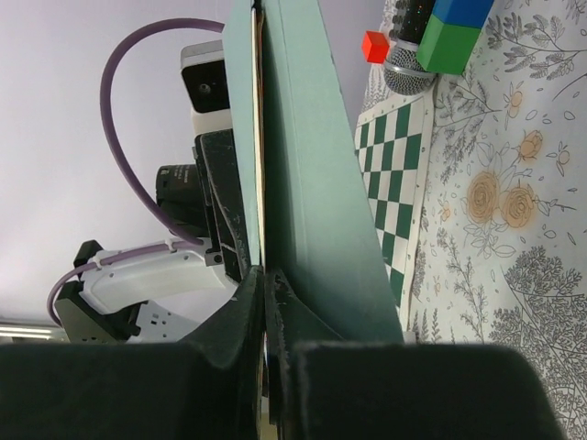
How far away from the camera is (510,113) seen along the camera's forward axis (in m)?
0.283

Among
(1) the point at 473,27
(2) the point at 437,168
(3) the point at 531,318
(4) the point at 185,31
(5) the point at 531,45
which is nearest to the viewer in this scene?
(3) the point at 531,318

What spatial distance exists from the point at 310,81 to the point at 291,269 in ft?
0.193

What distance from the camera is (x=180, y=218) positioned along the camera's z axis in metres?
0.358

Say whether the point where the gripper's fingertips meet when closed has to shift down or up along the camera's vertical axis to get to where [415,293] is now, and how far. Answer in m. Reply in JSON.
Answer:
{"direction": "down", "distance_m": 0.053}

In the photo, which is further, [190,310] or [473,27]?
[190,310]

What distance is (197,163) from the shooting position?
0.277m

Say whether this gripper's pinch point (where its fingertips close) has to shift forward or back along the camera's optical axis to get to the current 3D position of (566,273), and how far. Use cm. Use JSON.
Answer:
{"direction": "forward", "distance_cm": 7.5}

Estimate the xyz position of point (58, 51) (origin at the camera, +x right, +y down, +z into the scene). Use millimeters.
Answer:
(-403, -289, 652)

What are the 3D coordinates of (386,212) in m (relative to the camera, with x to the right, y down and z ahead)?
(0.113, -0.010, 0.496)

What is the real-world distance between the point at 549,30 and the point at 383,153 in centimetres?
27.6

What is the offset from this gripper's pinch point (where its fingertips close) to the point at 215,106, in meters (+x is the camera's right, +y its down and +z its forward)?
(-0.045, -0.101, 0.131)

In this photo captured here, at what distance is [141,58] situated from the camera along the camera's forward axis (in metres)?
0.665

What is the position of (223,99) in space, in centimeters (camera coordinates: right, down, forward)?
(-5.0, -8.5, 27.8)

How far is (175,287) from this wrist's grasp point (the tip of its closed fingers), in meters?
0.317

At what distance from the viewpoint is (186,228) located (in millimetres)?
370

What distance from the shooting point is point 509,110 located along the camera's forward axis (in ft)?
0.928

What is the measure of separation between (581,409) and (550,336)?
0.037 metres

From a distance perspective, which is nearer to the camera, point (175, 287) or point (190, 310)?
point (175, 287)

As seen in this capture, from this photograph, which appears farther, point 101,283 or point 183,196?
point 101,283

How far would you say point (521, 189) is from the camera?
0.265 meters

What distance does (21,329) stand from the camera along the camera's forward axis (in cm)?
93.3

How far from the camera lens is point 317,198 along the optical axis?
0.117 m

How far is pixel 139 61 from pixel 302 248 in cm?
66.9

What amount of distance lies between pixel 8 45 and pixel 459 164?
73.9 centimetres

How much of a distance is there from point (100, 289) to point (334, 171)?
1.315ft

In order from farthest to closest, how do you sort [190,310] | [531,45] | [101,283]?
[190,310], [101,283], [531,45]
